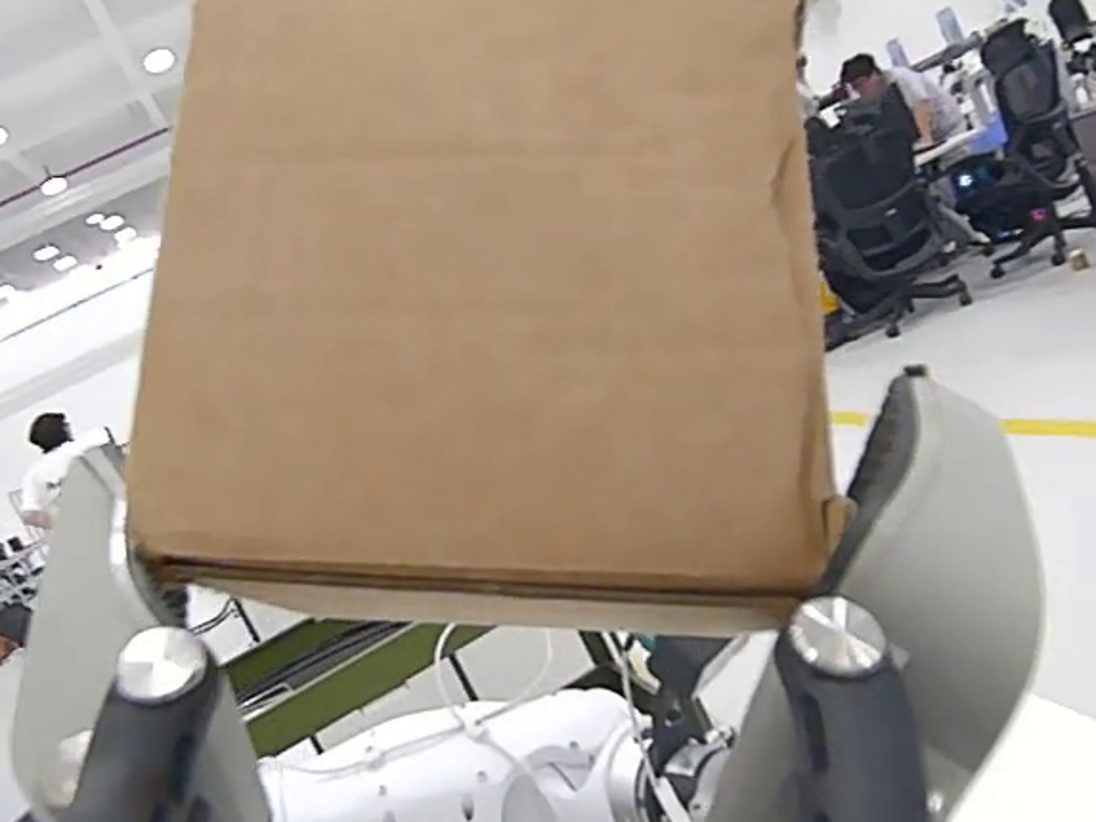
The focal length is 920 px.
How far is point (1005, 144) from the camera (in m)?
3.90
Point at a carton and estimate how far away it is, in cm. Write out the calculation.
Position in the image: (473, 280)
Endpoints: (152, 292), (819, 292)
Size in pixels = 819 - 152 = 667 px
True size: about 7.9 cm
Depth = focal length * true size / size in pixels = 920 * 7.9 / 667 = 10.9 cm
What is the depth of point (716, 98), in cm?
10.8
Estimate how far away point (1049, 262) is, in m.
3.82
